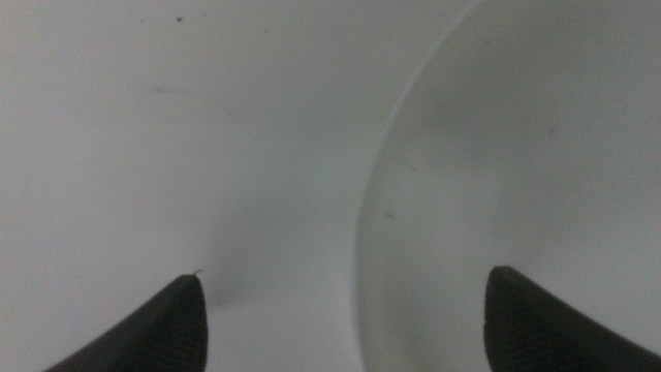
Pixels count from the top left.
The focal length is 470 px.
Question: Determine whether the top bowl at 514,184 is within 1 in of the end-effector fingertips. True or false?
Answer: false

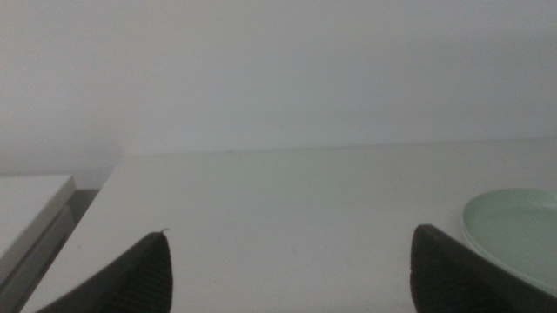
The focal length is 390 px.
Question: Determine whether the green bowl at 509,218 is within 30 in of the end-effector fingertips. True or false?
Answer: true

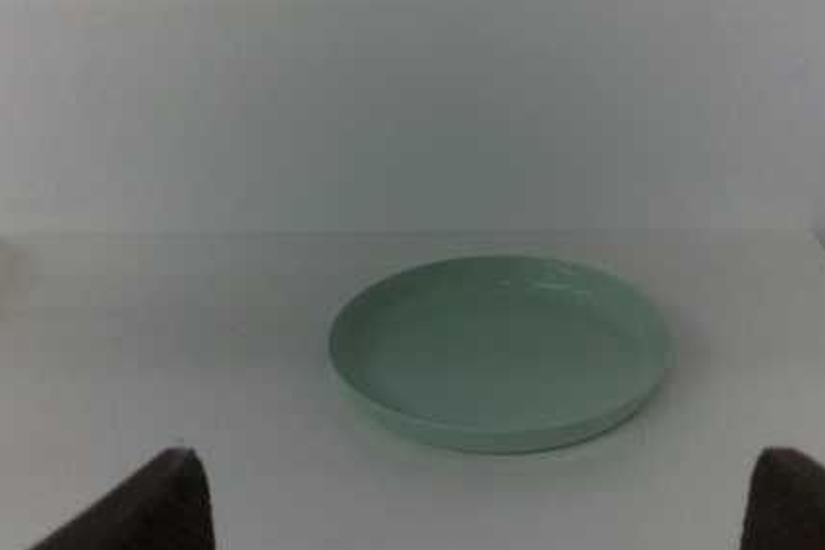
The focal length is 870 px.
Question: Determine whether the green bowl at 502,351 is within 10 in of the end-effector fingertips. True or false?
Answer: false

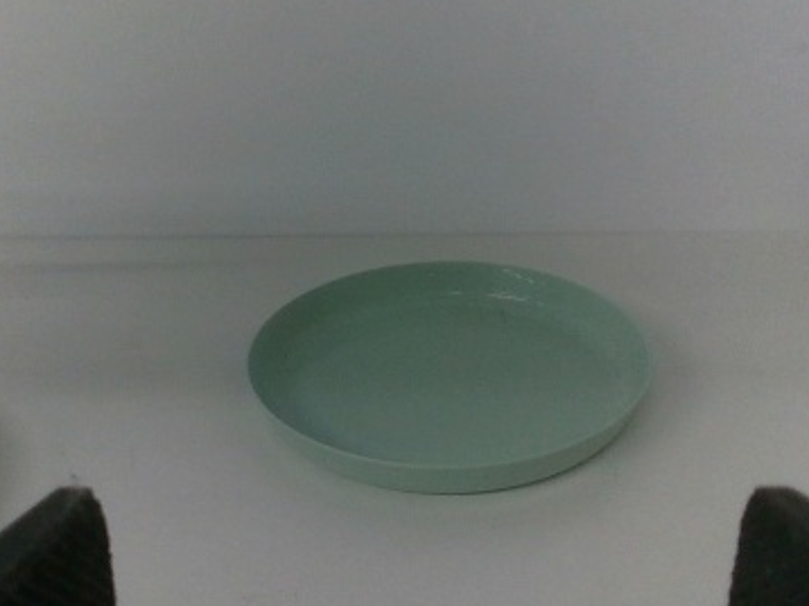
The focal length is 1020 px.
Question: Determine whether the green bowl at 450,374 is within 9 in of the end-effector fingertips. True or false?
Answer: false

